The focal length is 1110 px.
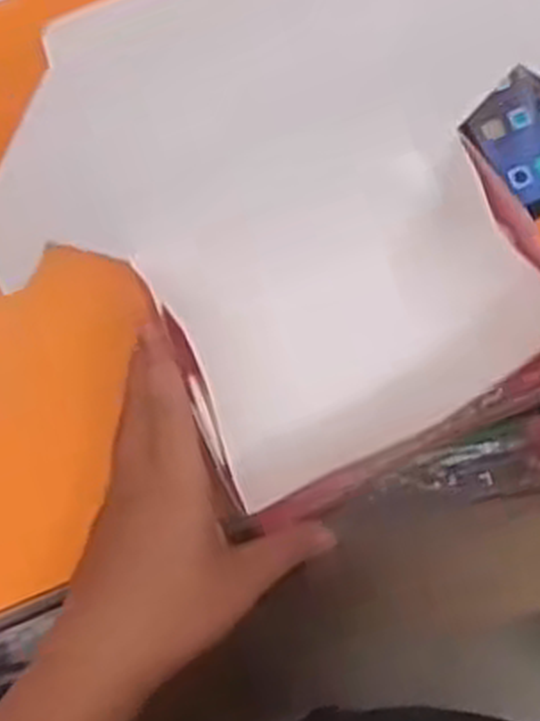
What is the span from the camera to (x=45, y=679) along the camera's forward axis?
441mm

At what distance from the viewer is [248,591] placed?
48.6cm

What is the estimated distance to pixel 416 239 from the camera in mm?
536

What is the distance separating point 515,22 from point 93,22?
0.185 metres

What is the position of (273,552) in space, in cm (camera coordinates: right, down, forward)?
(0.2, 8.5, 49.2)

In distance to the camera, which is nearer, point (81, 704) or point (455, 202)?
point (81, 704)

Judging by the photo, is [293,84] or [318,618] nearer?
[293,84]

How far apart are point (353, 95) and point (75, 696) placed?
0.288m

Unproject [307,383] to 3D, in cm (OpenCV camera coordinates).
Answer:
(1.8, 1.1, 53.5)

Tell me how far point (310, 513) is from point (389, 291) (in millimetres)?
116

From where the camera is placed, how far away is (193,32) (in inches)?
19.09

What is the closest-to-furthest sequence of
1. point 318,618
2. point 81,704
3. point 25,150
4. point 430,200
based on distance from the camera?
point 81,704, point 25,150, point 430,200, point 318,618

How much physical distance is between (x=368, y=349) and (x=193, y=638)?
16.2 centimetres

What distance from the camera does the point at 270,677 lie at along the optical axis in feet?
3.199

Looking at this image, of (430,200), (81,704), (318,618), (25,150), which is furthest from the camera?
(318,618)

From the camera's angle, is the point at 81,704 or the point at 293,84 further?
the point at 293,84

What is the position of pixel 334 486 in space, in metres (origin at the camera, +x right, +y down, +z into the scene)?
(0.029, 0.057, 0.496)

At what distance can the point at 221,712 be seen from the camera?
0.948 meters

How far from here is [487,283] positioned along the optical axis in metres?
0.539

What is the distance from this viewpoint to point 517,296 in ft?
1.766

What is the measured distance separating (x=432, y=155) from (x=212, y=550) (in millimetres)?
209

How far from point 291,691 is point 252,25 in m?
0.658

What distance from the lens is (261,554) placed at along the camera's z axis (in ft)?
1.607
